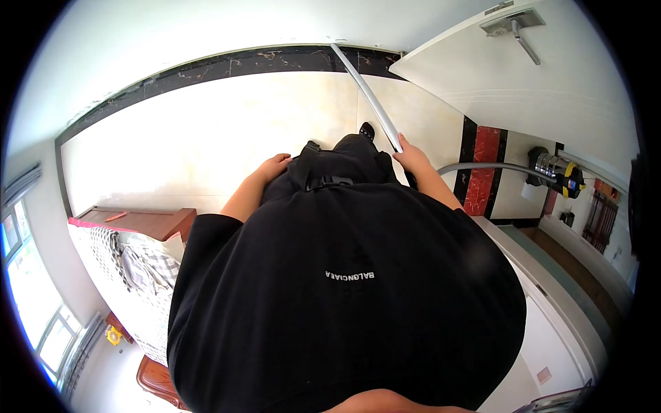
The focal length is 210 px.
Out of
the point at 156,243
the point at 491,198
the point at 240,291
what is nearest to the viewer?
the point at 240,291

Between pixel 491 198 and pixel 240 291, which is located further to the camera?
pixel 491 198

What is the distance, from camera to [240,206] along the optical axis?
1.370ft

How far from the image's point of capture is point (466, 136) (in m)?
1.194

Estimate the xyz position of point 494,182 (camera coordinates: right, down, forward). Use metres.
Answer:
(1.458, -0.212, 1.346)

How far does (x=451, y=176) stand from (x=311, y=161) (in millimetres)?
1331

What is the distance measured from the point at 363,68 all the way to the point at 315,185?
1060mm

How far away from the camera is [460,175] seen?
1318 mm

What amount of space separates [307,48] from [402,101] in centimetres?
65.2

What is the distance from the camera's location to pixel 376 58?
997 mm

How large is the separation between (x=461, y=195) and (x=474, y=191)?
0.125m

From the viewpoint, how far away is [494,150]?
121.0 centimetres

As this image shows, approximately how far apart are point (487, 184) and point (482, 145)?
0.364 meters

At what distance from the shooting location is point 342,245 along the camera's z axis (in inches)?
8.74

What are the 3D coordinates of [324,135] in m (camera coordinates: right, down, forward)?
(0.006, -0.426, 1.212)

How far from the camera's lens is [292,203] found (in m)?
0.281

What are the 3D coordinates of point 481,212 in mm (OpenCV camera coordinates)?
(1373, 47, 1452)

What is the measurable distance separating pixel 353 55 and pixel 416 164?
3.114 feet

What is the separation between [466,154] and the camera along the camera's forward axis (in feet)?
4.088

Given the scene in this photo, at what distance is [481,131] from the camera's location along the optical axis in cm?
117.6

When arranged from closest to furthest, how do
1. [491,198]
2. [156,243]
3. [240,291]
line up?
1. [240,291]
2. [156,243]
3. [491,198]
